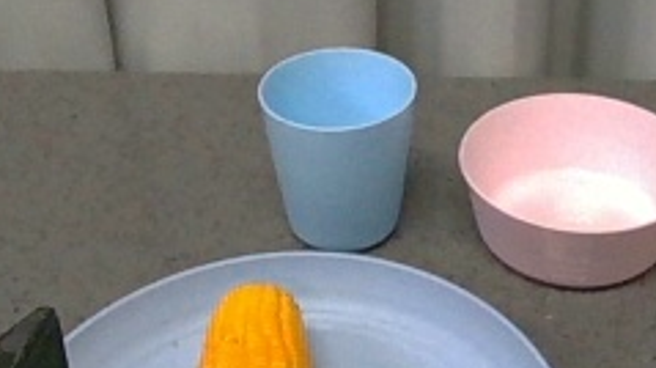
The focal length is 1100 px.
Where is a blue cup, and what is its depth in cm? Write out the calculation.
Pixel: (338, 105)
Edges: (270, 148), (407, 148)
Size in pixels = 407 - 270 = 137 px
Real size ≈ 6.5 cm
Distance = focal length · real size / size in pixels = 1100 · 6.5 / 137 = 52.2 cm
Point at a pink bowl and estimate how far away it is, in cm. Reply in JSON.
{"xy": [583, 179], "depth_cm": 59.5}
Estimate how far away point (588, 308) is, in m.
0.52
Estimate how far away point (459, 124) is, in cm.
66.1
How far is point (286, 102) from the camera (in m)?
0.55
